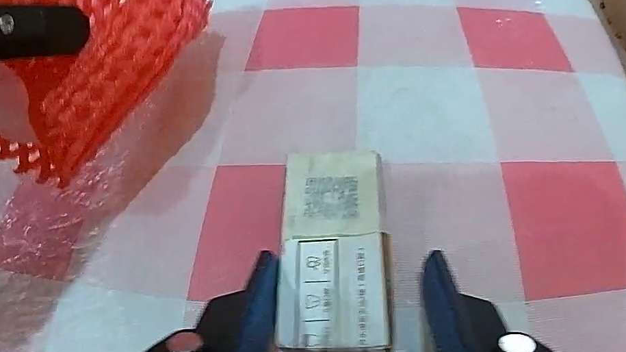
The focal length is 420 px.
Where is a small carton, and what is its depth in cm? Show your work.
Position in the image: (335, 259)
Edge pixels: (282, 255), (388, 255)
Apparent span = 388 - 282 = 106 px
Physical span ≈ 3.1 cm
Distance = focal length × physical span / apparent span = 420 × 3.1 / 106 = 12.3 cm
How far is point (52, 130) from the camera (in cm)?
11.5
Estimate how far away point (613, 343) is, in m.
0.112
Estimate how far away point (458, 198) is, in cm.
15.1
